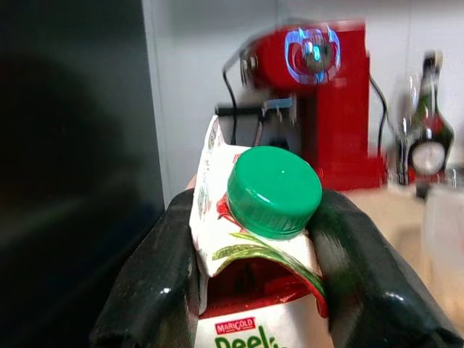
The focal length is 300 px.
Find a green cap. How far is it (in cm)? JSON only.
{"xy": [274, 191], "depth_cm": 7.6}
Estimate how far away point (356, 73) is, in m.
0.483
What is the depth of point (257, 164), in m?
0.083
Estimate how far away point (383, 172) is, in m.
0.513
